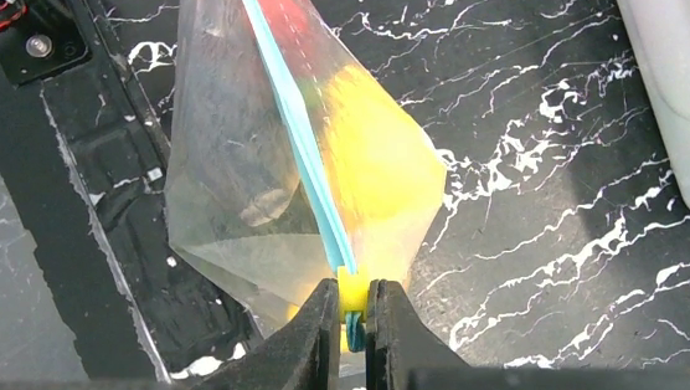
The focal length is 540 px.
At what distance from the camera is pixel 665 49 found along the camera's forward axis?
43.0 cm

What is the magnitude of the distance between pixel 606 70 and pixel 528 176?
131 mm

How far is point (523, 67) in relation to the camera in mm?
489

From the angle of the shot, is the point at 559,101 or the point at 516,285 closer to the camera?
the point at 516,285

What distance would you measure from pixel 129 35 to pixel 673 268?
52.1 centimetres

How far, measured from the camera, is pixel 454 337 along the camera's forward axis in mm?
441

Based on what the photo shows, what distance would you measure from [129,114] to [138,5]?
0.10 metres

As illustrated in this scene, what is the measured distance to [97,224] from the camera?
17.79 inches

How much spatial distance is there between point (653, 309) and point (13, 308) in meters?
0.54

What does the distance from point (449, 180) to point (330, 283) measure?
347 millimetres

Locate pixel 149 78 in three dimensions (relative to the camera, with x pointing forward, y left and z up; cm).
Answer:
(47.9, 16.5, 9.8)

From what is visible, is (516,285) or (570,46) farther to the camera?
(570,46)

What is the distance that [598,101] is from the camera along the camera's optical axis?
48.4 cm

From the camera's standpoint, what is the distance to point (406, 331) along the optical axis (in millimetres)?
99

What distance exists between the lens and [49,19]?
480mm

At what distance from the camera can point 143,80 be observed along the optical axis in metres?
0.48

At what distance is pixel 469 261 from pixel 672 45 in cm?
24.0

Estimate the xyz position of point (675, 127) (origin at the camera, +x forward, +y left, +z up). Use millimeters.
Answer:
(442, -284, 58)

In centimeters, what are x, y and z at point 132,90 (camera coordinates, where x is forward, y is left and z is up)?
(48.0, 18.0, 8.9)

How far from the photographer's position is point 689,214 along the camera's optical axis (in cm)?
46.5
